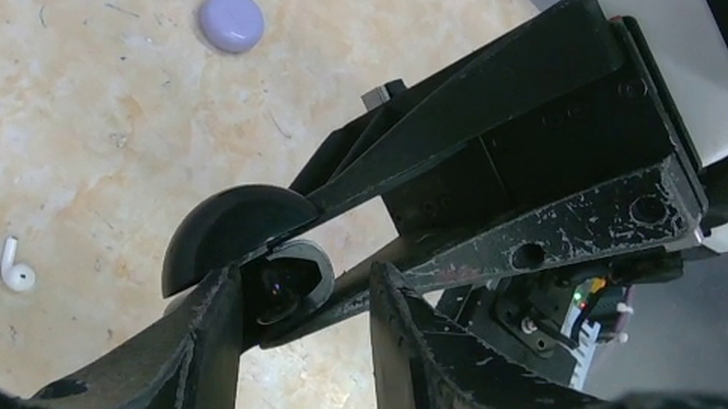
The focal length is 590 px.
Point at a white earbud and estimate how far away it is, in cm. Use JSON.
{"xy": [17, 275], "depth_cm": 33.6}
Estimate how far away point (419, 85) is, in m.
0.19
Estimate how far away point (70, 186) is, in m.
0.37
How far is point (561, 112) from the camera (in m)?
0.17
